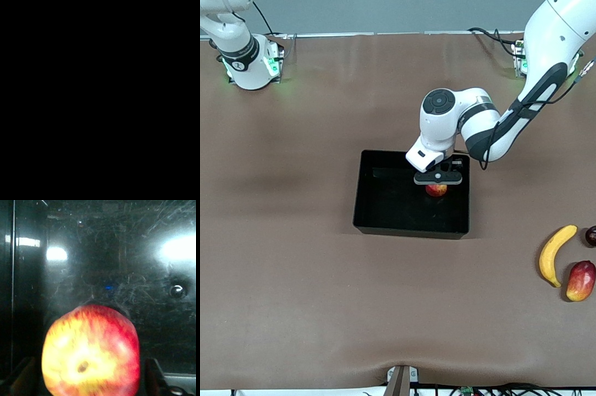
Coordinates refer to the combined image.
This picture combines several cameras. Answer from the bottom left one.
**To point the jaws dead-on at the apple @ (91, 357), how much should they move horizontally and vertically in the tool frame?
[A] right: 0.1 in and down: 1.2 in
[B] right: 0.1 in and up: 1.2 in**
B

